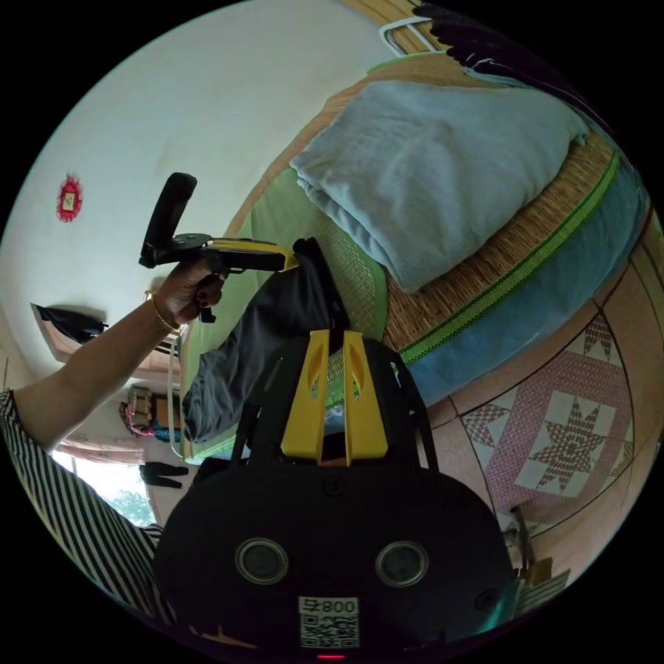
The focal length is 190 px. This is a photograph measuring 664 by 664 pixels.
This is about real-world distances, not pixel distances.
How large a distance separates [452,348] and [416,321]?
42 millimetres

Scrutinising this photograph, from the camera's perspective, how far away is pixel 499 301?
0.389 ft

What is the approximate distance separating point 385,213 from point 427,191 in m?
0.050

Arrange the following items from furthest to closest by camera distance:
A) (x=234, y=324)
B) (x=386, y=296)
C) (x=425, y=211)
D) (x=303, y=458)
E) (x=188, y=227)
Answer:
(x=188, y=227) → (x=234, y=324) → (x=386, y=296) → (x=425, y=211) → (x=303, y=458)

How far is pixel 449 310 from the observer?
0.151 metres

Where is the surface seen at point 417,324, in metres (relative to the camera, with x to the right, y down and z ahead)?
(0.080, -0.015, 0.172)

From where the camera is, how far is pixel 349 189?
206 millimetres

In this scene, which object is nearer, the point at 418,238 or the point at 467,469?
the point at 418,238

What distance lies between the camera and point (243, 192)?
30.49 inches

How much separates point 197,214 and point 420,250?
3.970ft

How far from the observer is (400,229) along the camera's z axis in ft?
0.506

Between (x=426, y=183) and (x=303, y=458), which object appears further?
(x=426, y=183)

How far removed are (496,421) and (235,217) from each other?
153.6cm

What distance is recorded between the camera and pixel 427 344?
164 millimetres

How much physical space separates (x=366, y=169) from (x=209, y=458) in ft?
3.235

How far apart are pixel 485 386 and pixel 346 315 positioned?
2.208 feet

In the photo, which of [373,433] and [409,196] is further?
[409,196]

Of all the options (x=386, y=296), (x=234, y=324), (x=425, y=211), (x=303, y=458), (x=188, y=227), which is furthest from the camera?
(x=188, y=227)

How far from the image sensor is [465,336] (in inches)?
5.76

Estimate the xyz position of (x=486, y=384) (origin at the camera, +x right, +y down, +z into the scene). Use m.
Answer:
(0.569, 0.166, 0.567)

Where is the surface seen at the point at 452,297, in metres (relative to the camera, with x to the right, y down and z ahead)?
(0.106, -0.038, 0.148)

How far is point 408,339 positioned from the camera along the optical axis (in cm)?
17.7

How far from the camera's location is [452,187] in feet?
0.409
